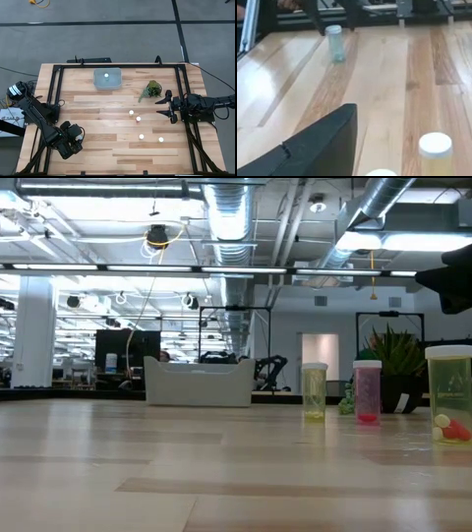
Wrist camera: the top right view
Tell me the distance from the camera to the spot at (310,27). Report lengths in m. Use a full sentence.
Seen from the camera, the spot at (310,27) lies at a depth of 0.763 metres.

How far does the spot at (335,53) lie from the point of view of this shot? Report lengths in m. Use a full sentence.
The spot at (335,53) appears at a camera distance of 0.585 metres.

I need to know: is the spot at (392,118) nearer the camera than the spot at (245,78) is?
yes

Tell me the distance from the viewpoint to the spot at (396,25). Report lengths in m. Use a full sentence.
As far as I can tell, the spot at (396,25) is 0.719 metres from the camera.

